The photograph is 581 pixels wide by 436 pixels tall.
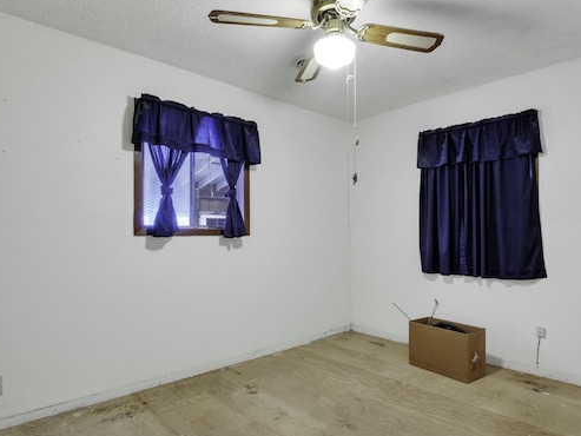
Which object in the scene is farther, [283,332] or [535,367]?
[283,332]

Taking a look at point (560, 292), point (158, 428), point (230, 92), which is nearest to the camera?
point (158, 428)

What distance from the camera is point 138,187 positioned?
2903 mm

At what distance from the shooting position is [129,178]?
113 inches

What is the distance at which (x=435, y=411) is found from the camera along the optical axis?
2.40 m

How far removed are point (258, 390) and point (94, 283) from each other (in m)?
1.46

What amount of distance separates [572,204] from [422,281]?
150 cm

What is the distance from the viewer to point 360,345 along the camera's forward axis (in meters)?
3.85

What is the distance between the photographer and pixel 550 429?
7.02 ft

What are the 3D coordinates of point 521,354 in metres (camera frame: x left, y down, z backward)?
(-2.04, 1.20, -3.09)

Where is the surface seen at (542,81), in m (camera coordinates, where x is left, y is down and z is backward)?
(-2.13, -1.14, -3.06)

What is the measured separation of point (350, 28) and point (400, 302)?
2902 millimetres

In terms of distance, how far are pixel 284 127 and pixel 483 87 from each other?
196 centimetres

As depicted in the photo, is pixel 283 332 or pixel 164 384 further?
pixel 283 332

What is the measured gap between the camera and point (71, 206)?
2.61 m

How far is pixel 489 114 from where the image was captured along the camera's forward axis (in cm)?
337

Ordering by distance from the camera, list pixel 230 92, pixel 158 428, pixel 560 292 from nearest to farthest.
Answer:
pixel 158 428 < pixel 560 292 < pixel 230 92

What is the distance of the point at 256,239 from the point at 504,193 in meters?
2.33

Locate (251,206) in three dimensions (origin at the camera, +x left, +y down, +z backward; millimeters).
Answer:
(376, -103, -3600)

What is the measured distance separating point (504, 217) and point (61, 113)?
360cm

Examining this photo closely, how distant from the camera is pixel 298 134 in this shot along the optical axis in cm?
406

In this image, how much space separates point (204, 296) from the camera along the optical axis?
323cm

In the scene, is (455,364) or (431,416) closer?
(431,416)
